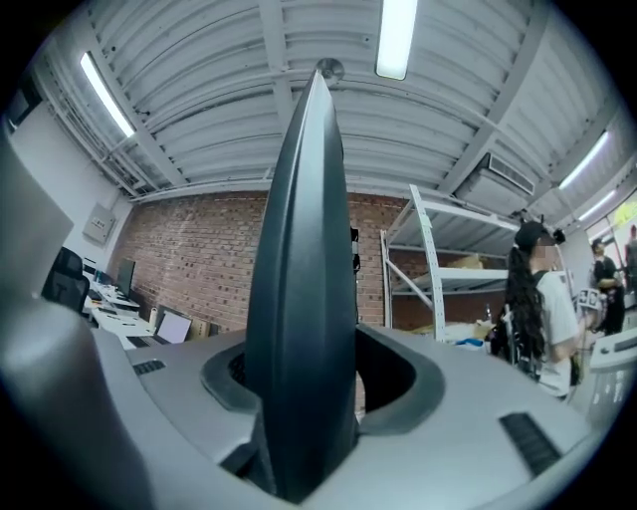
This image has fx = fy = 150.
is the camera less than 4 ft away from the spot at pixel (196,182)
Return JSON.
=> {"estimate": false}
Can you tell how far the spot at pixel (239,302) is from the camera? I need it in feet. Return JSON.
=> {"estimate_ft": 4.0}
Give the depth of the spot at pixel (199,193) relative to the camera. I need it in feet. Return JSON.
=> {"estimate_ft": 5.7}
